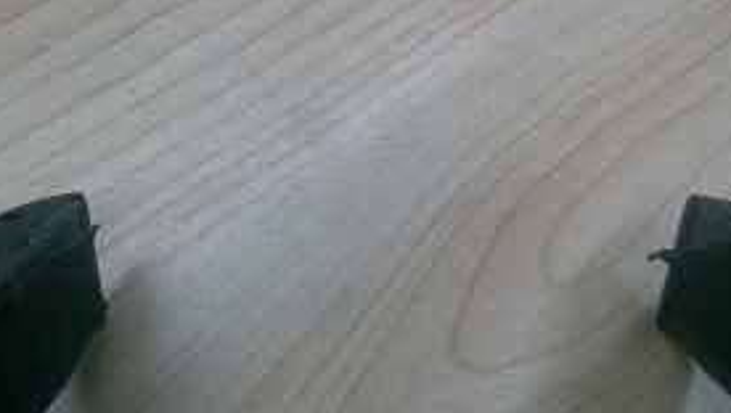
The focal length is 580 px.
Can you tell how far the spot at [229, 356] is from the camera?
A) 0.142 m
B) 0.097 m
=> B)
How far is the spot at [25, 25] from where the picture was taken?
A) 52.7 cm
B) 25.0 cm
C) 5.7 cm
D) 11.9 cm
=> D)
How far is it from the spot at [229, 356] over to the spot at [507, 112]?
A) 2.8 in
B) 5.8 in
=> A)
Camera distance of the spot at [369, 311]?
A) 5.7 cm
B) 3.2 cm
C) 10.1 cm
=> C)
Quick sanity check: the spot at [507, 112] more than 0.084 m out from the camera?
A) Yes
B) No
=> A)
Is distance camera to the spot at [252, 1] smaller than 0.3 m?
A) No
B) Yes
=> B)
